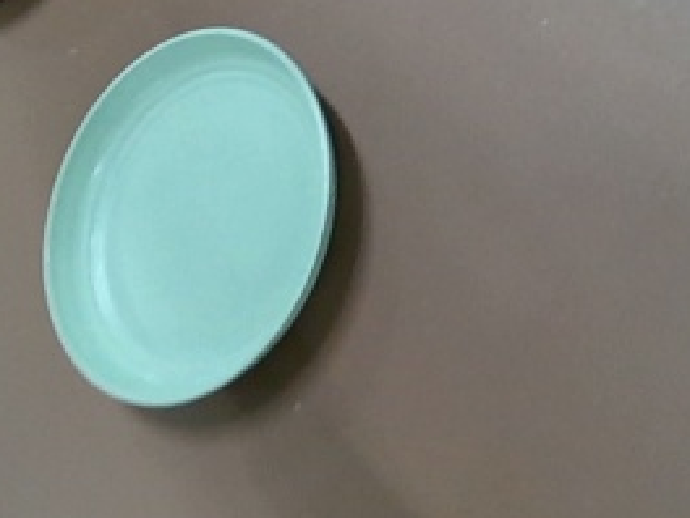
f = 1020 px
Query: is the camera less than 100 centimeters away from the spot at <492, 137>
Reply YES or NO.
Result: YES.
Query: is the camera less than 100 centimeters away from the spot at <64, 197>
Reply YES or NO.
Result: YES.
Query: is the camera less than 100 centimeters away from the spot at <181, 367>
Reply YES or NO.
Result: YES.
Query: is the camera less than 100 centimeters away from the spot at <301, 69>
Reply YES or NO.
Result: YES.
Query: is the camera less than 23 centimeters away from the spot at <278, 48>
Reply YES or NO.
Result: NO.
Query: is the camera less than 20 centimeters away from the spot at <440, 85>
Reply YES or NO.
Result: NO.
